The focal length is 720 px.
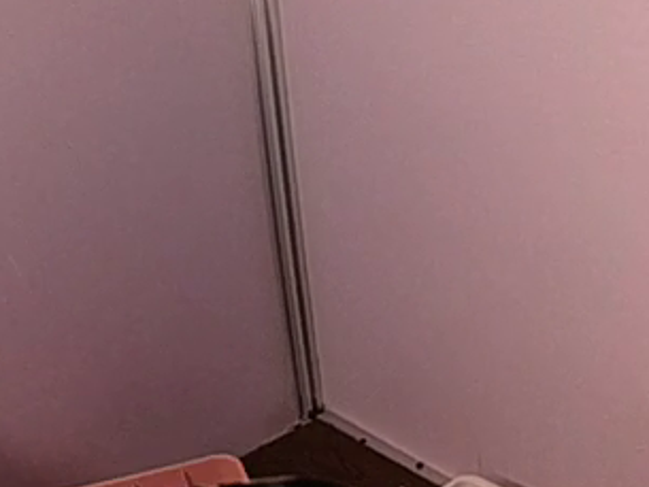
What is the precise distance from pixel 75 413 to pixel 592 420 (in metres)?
0.588

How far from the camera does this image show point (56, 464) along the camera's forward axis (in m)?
0.815

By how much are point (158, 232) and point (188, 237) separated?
0.043 metres

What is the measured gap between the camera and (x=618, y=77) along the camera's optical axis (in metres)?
0.546

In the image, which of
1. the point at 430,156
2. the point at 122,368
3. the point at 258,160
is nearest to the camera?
the point at 430,156

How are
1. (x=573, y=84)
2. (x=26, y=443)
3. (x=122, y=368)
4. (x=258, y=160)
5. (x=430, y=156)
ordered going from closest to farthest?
(x=573, y=84) < (x=430, y=156) < (x=26, y=443) < (x=122, y=368) < (x=258, y=160)

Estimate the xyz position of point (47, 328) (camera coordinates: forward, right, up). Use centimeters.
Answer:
(78.4, -31.7, -9.5)

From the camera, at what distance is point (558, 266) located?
645 mm

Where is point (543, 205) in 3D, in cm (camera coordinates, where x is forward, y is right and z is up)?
(64.0, 20.0, 3.6)

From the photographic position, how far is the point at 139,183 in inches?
32.54

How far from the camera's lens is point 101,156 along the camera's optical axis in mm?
788

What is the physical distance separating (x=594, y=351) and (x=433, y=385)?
9.48 inches

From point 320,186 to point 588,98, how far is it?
1.316 feet

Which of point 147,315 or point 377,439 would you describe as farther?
point 377,439

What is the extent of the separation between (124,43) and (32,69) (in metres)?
0.111

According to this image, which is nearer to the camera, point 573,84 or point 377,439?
point 573,84

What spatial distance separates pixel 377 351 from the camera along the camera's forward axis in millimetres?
896

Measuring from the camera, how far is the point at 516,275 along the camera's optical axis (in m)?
0.690

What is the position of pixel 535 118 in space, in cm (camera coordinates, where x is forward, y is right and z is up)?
(62.4, 18.8, 11.4)

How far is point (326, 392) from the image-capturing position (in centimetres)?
101.6

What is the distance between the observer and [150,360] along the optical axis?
87.8 cm

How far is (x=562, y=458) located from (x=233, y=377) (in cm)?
45.9

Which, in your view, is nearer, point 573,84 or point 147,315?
point 573,84
